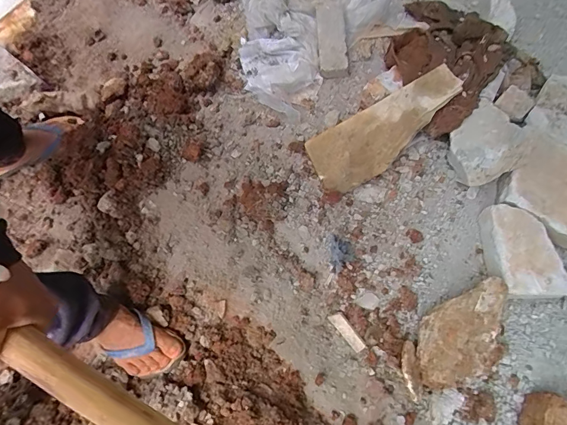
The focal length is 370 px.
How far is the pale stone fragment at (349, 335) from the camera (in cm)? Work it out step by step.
Edges: (332, 314), (362, 351)
Real size ≈ 9.8 cm
Apparent size = sqrt((362 - 332)^2 + (351 - 314)^2) = 48 px
Distance from the camera = focal length * real size / apparent size = 370 * 9.8 / 48 = 75.5 cm
